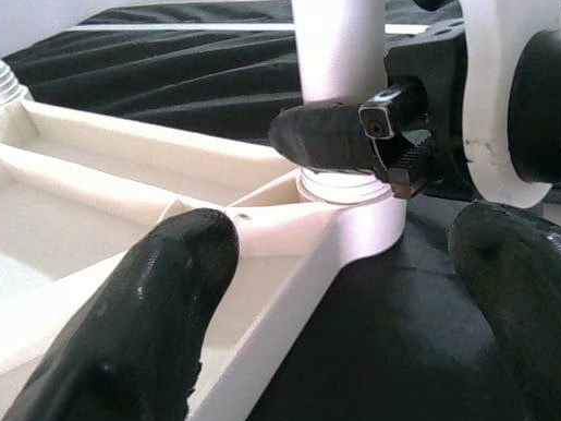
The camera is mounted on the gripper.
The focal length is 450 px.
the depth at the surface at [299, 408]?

6.9 in, roughly.

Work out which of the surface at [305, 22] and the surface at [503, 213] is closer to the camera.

The nearer one is the surface at [503, 213].

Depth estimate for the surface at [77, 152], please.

13.4 in, roughly.

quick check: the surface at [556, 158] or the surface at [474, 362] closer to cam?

The surface at [556, 158] is closer.

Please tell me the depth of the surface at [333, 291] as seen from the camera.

Roughly 8.5 in.

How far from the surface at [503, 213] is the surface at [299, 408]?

Somewhere around 5.0 in.

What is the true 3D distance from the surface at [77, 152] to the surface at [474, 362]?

I get 11.8 in.

